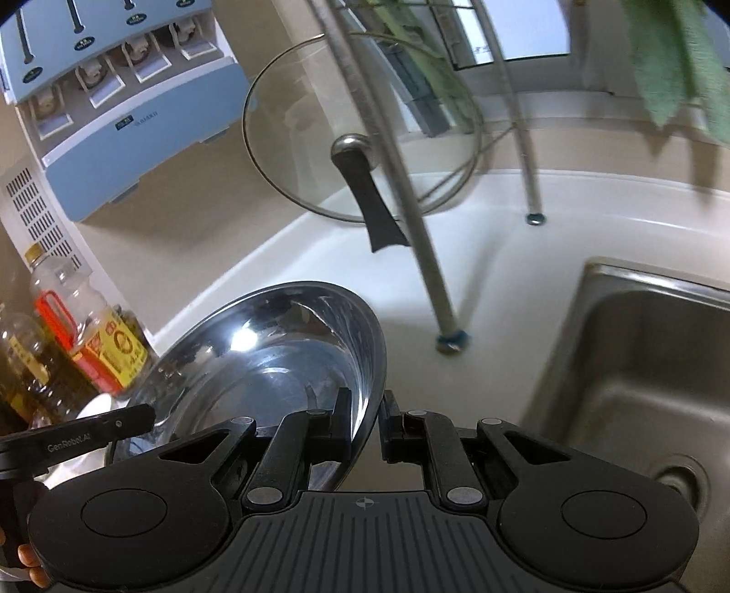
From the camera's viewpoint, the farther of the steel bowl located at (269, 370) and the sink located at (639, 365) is the sink.
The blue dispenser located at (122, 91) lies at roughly 283 mm from the camera.
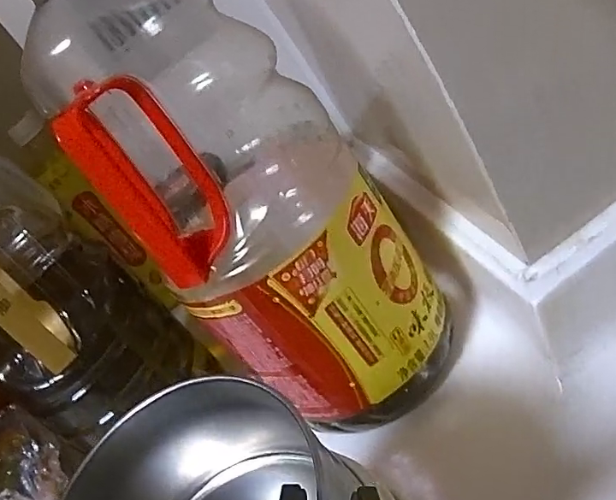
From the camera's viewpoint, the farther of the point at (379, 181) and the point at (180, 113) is the point at (379, 181).
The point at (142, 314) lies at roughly 376 mm from the camera.
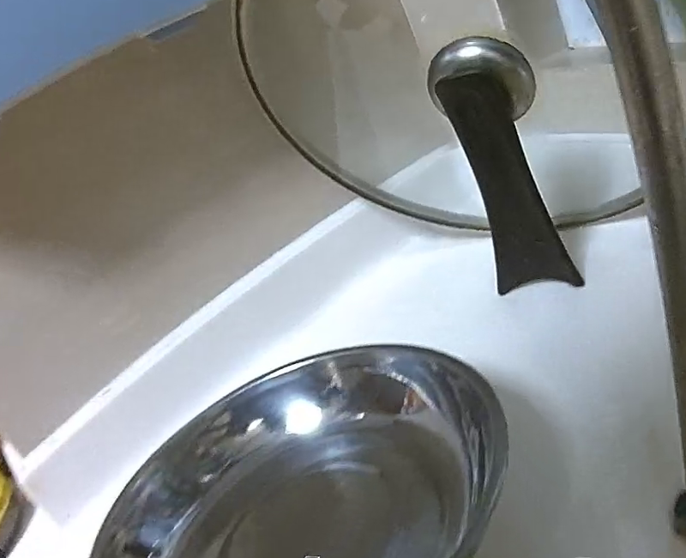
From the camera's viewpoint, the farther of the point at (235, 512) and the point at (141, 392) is the point at (141, 392).
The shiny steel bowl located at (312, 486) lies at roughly 322 mm from the camera.
